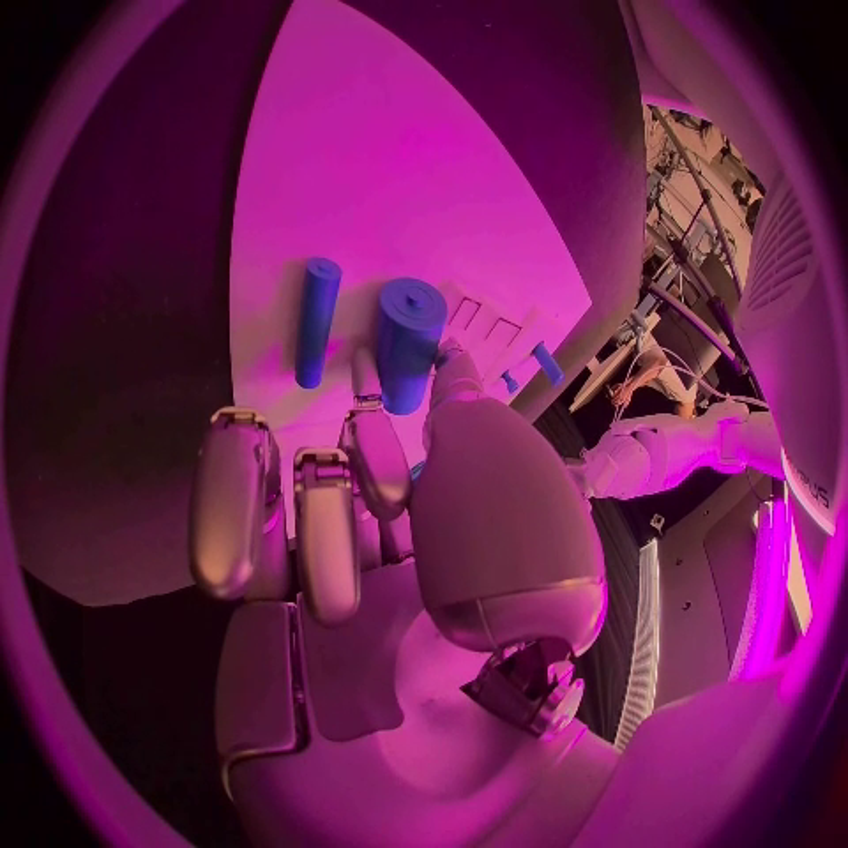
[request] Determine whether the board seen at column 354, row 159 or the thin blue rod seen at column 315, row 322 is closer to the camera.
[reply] board
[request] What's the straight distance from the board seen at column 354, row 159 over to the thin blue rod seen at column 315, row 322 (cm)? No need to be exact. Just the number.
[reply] 5
